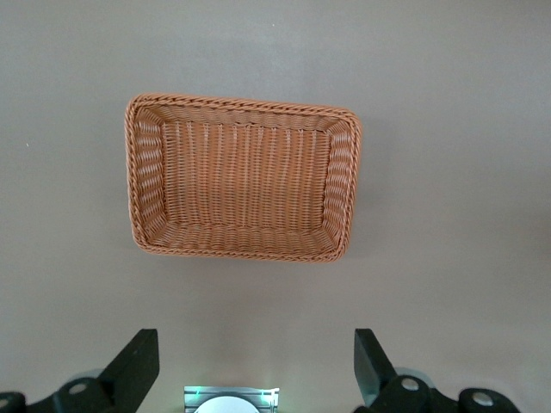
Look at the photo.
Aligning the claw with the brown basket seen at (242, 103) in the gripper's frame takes 0.042 m left and 0.187 m up.
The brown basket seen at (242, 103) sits 0.383 m from the gripper's fingertips.
